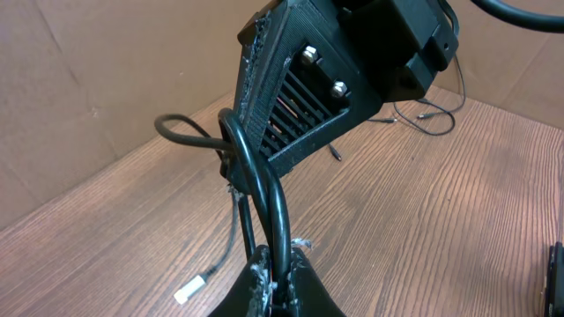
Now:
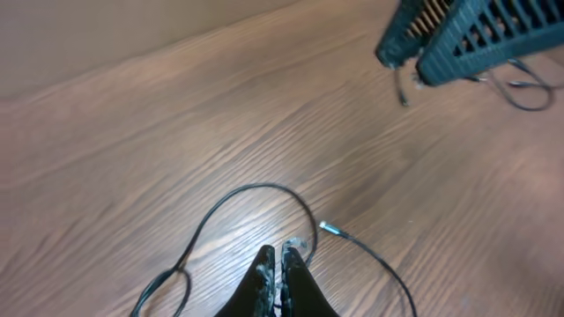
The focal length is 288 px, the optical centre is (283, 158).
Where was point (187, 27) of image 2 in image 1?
[127, 143]
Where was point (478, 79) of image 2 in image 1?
[393, 120]
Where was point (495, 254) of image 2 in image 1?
[455, 272]
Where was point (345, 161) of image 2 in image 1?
[300, 226]
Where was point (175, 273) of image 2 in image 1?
out of view
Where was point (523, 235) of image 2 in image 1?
[472, 245]
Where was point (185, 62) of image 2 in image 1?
[131, 175]
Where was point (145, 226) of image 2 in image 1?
out of view
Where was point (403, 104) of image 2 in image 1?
[337, 158]
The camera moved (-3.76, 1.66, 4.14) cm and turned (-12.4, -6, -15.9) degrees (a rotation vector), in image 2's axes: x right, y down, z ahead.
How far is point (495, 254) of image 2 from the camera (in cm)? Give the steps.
Match in image 1: (455, 272)
Lens distortion: small
Corrected for the turn = (455, 272) rotated by (12.4, 6, 15.9) degrees = (453, 255)
Disparity in x = 453 - 495 = -42 px
Pixels from centre = 453 - 283 = 170 px
Depth = (focal length · move right - pixels from centre · move ahead) / disparity = (288 · (-3.76) - 170 · 4.14) / (-42) = (-1082.88 - 703.8) / (-42) = -1786.68 / (-42) = 42.5 cm
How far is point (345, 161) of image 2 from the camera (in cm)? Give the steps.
Match in image 1: (300, 226)
Lens distortion: small
Corrected for the turn = (300, 226) rotated by (12.4, 6, 15.9) degrees = (319, 170)
Disparity in x = 319 - 345 = -26 px
Pixels from centre = 319 - 283 = 36 px
Depth = (focal length · move right - pixels from centre · move ahead) / disparity = (288 · (-3.76) - 36 · 4.14) / (-26) = (-1082.88 - 149.04) / (-26) = -1231.92 / (-26) = 47.4 cm
